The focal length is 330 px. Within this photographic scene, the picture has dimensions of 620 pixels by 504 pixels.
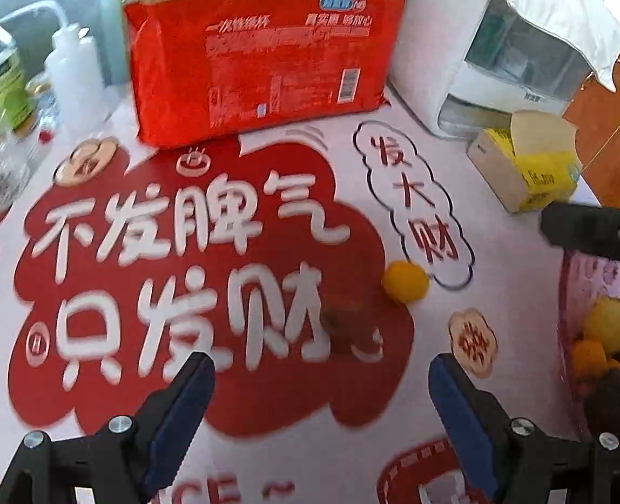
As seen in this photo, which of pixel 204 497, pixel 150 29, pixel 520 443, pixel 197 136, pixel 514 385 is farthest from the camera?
pixel 197 136

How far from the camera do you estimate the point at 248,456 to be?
175mm

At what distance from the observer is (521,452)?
0.190ft

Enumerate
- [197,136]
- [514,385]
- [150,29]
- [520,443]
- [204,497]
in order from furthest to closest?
[197,136] > [514,385] > [150,29] > [204,497] > [520,443]

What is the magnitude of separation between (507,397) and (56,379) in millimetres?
347

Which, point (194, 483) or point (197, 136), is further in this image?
point (197, 136)

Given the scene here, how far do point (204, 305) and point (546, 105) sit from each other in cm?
45.0

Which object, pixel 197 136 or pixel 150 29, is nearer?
pixel 150 29

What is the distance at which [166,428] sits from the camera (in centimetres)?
7.3

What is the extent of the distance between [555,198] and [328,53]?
31.8cm

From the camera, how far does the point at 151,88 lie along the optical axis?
9.48 inches

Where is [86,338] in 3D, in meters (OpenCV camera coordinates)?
(-0.162, 0.059, 0.195)

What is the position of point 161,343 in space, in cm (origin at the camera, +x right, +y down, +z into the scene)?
(-10.2, 6.1, 20.5)

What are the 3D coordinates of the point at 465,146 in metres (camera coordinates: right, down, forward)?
(0.201, -0.141, 0.386)

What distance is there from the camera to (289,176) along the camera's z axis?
11.92 inches

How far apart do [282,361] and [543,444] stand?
17.5cm

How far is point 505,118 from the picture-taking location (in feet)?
1.100

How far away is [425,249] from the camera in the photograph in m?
0.283

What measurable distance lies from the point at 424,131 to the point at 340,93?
124 millimetres

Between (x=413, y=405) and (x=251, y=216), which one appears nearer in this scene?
(x=413, y=405)

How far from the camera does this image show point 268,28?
23.7 centimetres

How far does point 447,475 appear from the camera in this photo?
18.0 cm

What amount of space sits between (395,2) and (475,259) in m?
0.273
